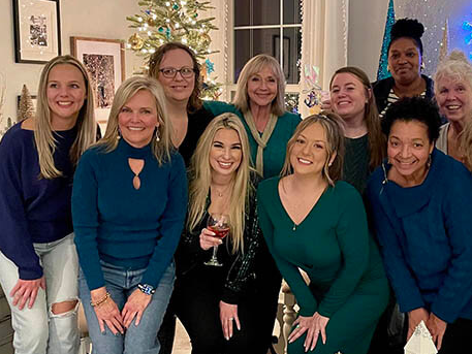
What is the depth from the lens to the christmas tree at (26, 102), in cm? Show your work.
Edges: (25, 84), (22, 121)
Physical span parallel to the image plane ≈ 27.3 cm
Apparent span = sqrt((25 - 22)^2 + (121 - 84)^2) = 37 px
Focal length ≈ 590 px
Distance = focal length * physical span / apparent span = 590 * 27.3 / 37 = 435.3 cm
